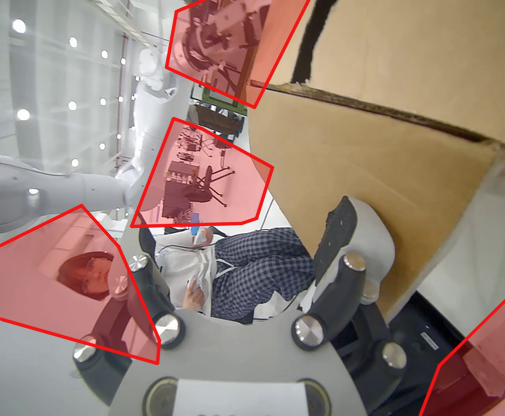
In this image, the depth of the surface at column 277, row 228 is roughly 74 centimetres.
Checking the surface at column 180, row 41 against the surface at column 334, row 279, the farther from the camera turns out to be the surface at column 180, row 41.
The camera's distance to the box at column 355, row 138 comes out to 10 centimetres.
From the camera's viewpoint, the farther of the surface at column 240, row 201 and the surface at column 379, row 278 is the surface at column 240, row 201.
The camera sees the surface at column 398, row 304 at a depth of 8 centimetres.
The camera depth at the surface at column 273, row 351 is 5 centimetres.
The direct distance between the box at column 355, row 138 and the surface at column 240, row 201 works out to 241 centimetres.
